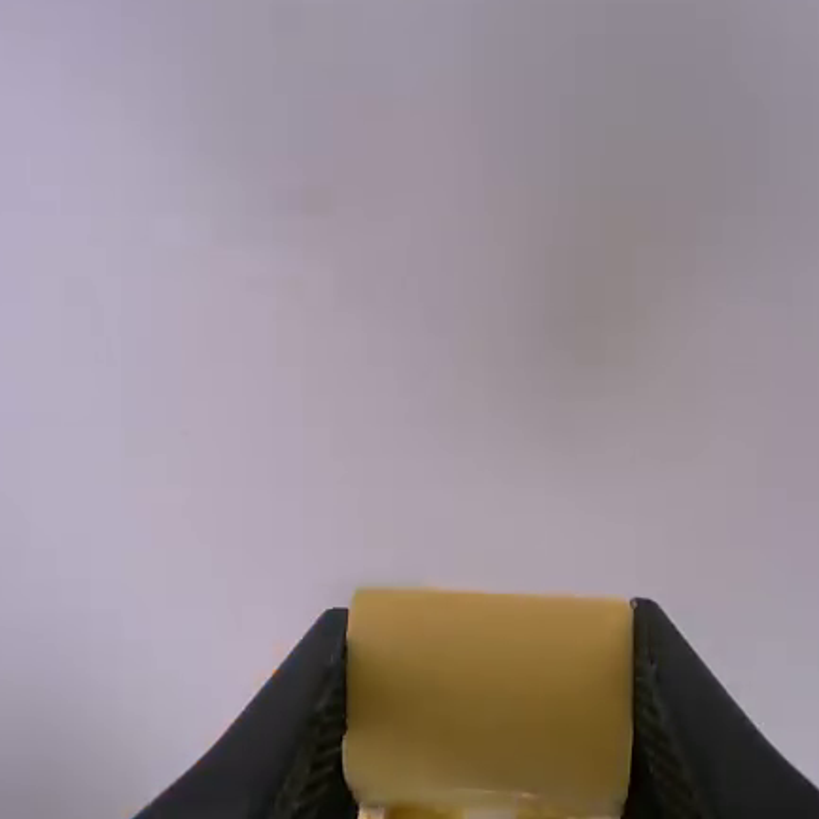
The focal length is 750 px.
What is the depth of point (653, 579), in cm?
19.7
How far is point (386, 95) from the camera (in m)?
0.156
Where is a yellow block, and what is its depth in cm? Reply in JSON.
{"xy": [490, 698], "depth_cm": 7.7}
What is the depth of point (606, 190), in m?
0.156
